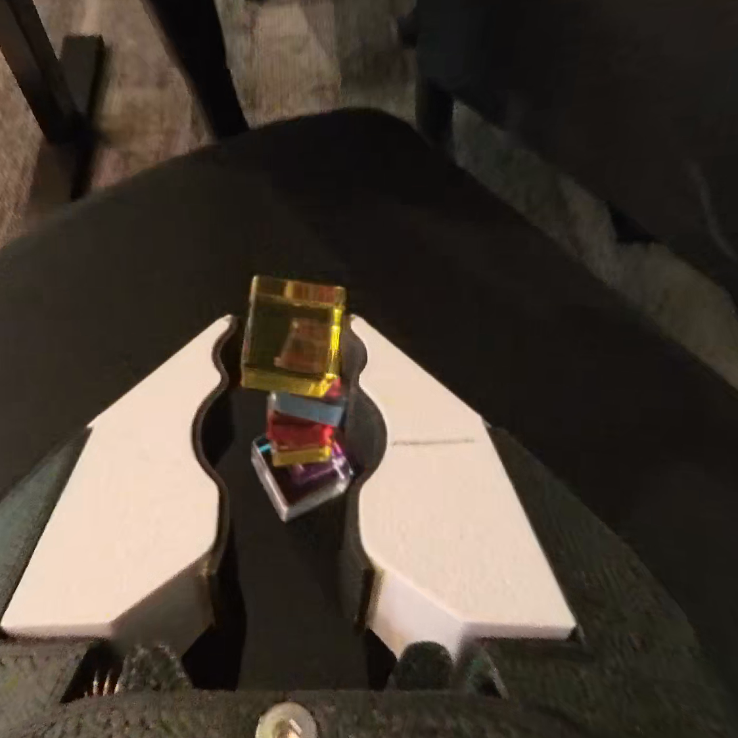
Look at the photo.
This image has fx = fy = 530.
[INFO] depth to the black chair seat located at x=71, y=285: 12.1 in
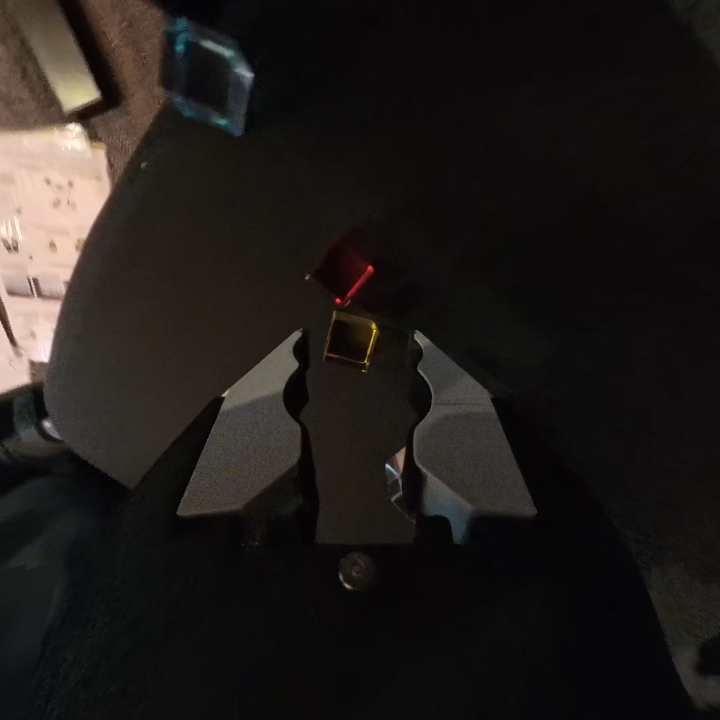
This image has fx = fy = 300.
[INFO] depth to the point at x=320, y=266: 6.1 in
